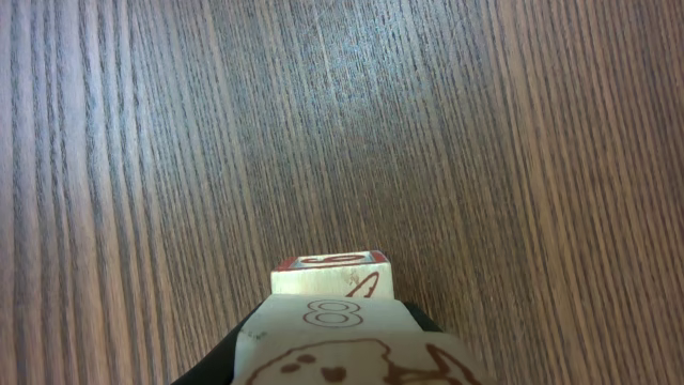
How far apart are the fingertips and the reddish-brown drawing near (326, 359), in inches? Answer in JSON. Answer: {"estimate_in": 1.7}
